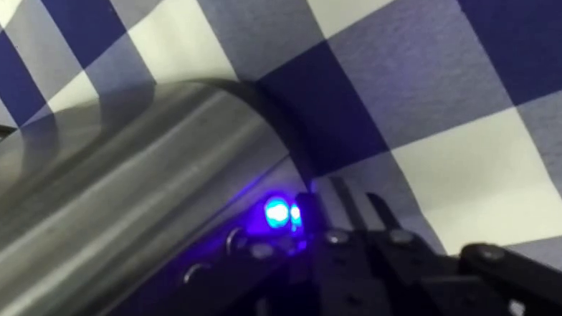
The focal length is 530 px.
<question>What's the distance to point (249,117) from the camera position in cm? Round it. Digits only.</question>
<answer>18</answer>
<question>If I'm looking through this camera, how far away is point (86,64) in cm? Round it. Digits only.</question>
<answer>25</answer>
<question>Point (528,84) vs point (350,70): is the first one farther from the camera? (Y/N)</question>
<answer>N</answer>
